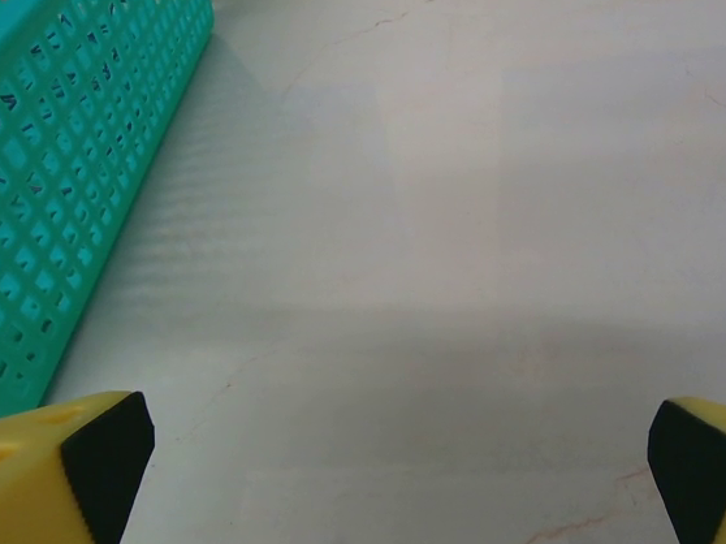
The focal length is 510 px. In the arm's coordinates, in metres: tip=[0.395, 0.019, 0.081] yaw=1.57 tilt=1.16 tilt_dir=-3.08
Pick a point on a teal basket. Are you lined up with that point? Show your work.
Teal basket: at (95, 13)
Going straight down, the gripper lands at: (429, 503)
Gap right in the picture: about -0.111 m
Gap up in the picture: about 0.149 m
Picture right, in the arm's axes = (cos(yaw), sin(yaw)) = (cos(1.57), sin(1.57)) = (0.001, 1.000)
Picture up, in the arm's axes = (-sin(yaw), cos(yaw)) = (-1.000, 0.001)
Move = gap right * picture right + gap up * picture up = -0.111 * (0.001, 1.000) + 0.149 * (-1.000, 0.001) = (-0.149, -0.111) m
Target = tip + move = (0.395, 0.019) + (-0.149, -0.111) = (0.246, -0.092) m
Distance to move = sqrt((-0.149)^2 + (-0.111)^2) = 0.186 m
Lined up (within 0.02 m)? 0.186 >= 0.02, so no
